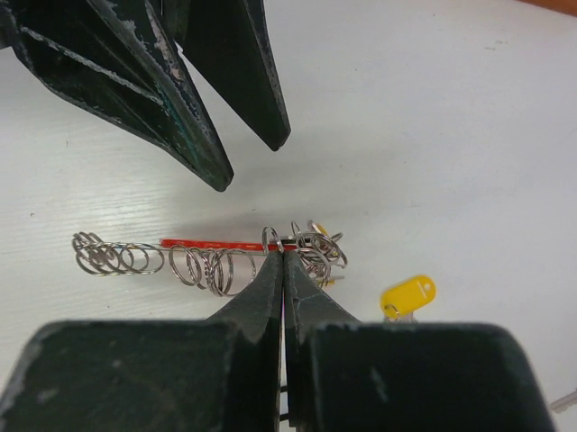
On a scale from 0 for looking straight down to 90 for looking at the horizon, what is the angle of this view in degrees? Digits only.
15
